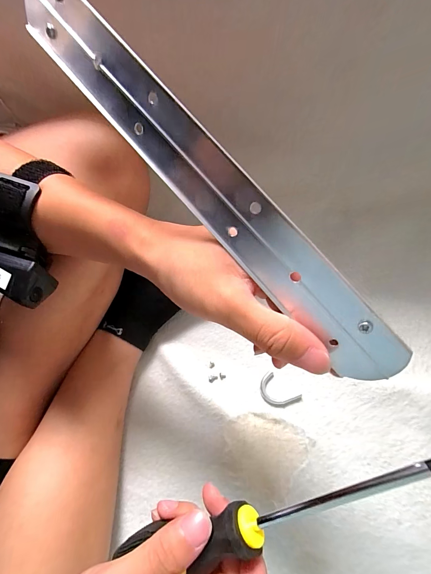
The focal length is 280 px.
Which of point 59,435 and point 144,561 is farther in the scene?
point 59,435

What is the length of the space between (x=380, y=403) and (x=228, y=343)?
0.590 ft

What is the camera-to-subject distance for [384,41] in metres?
0.26

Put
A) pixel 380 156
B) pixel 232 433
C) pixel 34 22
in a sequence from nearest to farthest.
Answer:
pixel 34 22, pixel 232 433, pixel 380 156

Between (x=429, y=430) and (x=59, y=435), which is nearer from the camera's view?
(x=59, y=435)

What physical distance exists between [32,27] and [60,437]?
1.039 feet

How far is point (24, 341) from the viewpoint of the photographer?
0.26 metres

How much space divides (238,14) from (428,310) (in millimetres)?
373

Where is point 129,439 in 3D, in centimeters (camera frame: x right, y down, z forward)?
(-10.4, 18.0, 31.4)

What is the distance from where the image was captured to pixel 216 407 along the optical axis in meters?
0.33

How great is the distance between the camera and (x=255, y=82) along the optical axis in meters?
0.28

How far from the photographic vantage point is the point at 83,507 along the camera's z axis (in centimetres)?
23.5

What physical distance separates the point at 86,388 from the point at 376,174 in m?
0.42

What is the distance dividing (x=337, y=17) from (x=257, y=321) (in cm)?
25.5

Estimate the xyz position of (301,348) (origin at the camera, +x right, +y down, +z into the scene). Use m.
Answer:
(0.040, 0.031, 0.143)

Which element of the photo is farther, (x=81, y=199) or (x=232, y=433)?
(x=232, y=433)

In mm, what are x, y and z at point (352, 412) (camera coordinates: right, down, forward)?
(149, 144, 336)

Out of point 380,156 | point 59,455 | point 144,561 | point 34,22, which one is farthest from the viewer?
point 380,156

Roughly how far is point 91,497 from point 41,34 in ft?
1.15

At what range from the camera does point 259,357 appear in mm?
357

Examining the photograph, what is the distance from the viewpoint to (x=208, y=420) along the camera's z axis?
325 millimetres

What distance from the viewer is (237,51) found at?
0.831 feet

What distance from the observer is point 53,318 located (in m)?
0.26
